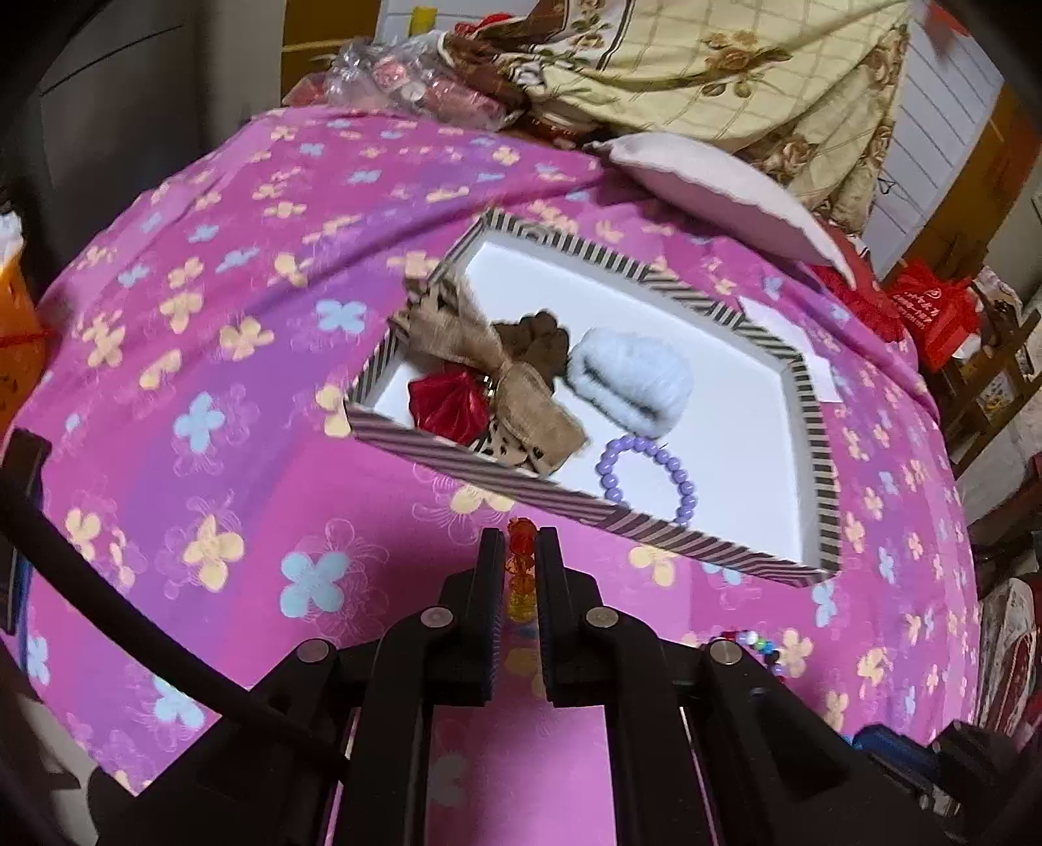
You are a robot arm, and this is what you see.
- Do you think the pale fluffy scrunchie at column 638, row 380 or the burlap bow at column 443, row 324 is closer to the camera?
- the burlap bow
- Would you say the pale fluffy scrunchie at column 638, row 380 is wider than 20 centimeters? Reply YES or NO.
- NO
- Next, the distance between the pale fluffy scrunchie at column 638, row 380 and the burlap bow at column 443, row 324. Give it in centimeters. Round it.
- about 12 centimeters
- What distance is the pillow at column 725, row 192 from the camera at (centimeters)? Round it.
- about 38 centimeters
